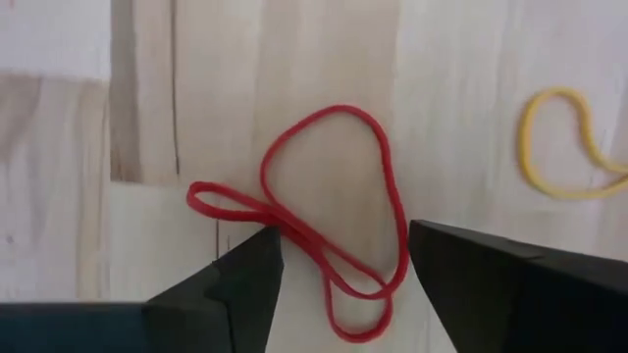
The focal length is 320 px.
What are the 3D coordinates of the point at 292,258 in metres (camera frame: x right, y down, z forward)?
(-0.007, 0.027, 0.107)

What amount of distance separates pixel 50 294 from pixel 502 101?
6.35 inches

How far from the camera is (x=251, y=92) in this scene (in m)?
0.098

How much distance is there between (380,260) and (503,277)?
0.049 m

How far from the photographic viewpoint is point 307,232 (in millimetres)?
106

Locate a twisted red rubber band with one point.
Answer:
[338, 235]

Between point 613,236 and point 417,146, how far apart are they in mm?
88

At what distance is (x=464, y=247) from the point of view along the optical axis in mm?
79

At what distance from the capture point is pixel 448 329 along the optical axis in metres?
0.079

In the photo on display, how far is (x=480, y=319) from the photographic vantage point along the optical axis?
0.067m

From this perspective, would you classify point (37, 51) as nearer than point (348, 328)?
Yes

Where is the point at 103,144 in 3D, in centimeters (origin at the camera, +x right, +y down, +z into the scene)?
(-6.4, -1.0, 9.5)

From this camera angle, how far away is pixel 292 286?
108 mm

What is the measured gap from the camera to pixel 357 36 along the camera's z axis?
10.0 centimetres

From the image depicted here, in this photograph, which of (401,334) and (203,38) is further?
(401,334)

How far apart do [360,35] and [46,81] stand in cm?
9.4

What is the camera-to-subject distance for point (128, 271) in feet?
0.332
